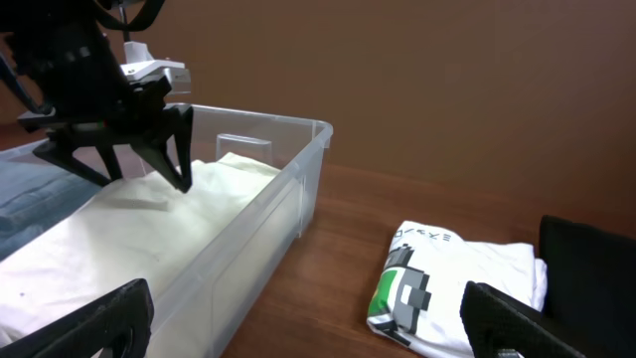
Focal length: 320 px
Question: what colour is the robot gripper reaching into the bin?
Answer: the gripper is black.

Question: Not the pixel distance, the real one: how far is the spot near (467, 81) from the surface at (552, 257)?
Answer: 29.5 centimeters.

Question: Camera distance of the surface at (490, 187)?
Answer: 57.9 centimeters.

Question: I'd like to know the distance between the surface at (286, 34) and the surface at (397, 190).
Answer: 34.5 centimeters.

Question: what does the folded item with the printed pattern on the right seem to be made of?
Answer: it seems to be made of fabric.

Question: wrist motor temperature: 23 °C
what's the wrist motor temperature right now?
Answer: the wrist motor is at 23 °C.

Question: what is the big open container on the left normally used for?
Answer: it's normally used for storing or carrying things.

